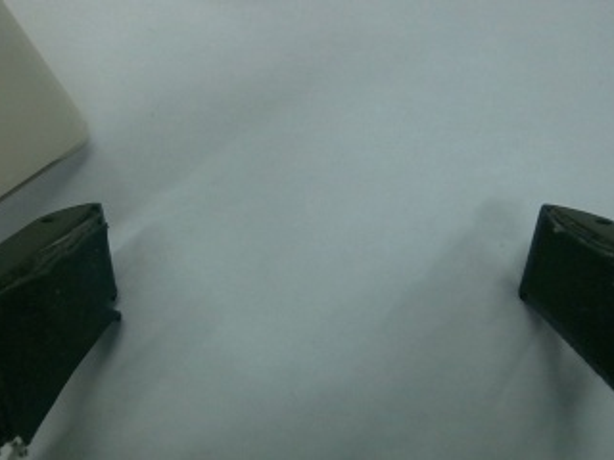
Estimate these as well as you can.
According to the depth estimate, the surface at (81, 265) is 0.071 meters from the camera.
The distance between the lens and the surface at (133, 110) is 0.113 meters.
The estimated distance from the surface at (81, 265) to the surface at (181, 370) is 0.033 meters.
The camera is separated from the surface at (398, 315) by 0.098 meters.
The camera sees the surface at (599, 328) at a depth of 0.072 meters.
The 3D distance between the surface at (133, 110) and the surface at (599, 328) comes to 0.117 meters.
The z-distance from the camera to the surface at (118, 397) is 0.087 meters.
